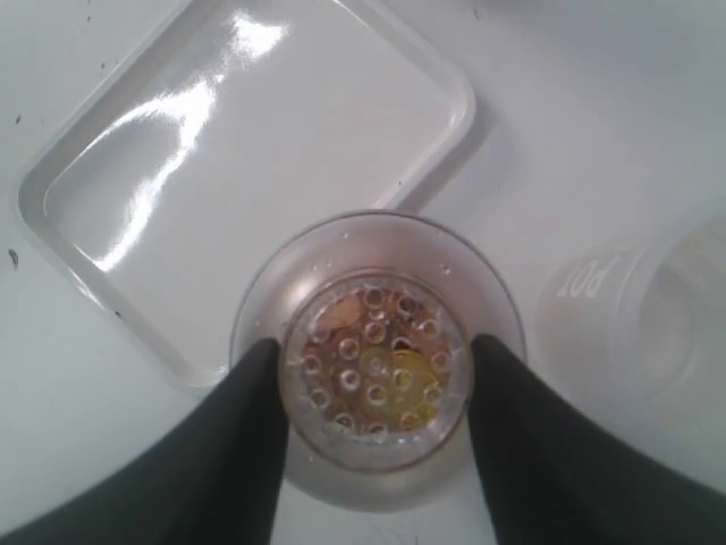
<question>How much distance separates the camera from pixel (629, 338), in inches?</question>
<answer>11in.</answer>
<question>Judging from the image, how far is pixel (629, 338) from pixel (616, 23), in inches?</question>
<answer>7in.</answer>
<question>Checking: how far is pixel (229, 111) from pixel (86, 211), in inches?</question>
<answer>4in.</answer>
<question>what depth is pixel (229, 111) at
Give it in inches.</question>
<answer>12in.</answer>
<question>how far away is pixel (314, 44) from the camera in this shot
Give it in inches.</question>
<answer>12in.</answer>
